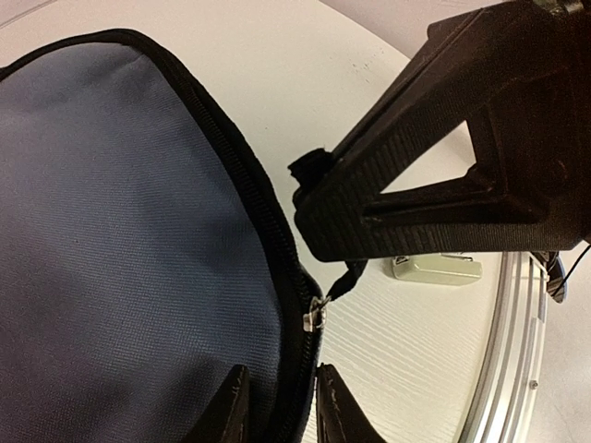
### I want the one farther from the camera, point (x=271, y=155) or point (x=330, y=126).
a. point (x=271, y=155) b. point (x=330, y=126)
b.

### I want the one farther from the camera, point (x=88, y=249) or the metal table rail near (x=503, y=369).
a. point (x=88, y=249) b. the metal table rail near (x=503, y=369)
b.

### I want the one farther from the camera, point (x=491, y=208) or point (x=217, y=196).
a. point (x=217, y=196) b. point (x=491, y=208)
a.

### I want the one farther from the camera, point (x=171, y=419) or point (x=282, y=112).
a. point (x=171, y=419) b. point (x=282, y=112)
b.

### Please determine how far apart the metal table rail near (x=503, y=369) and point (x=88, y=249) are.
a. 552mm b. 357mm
b.

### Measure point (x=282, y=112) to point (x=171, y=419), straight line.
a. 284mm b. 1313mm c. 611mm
a.

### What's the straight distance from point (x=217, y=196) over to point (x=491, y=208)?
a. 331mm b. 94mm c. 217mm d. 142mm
b.

